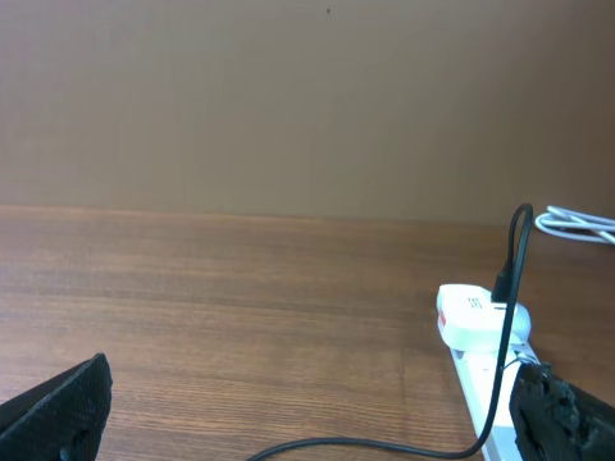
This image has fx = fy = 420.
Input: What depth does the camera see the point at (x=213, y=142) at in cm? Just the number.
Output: 60.3
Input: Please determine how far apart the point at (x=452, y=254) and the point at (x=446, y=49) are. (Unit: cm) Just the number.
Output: 26.5
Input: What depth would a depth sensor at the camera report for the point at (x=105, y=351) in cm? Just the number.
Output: 37.0
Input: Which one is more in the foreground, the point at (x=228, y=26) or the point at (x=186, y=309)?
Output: point at (x=186, y=309)
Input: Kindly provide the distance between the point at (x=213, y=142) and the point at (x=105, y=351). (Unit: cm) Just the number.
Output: 33.4
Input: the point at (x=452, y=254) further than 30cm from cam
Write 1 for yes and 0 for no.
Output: 1
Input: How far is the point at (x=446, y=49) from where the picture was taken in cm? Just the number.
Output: 52.8
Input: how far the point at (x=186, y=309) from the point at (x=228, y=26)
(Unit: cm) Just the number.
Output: 36.0
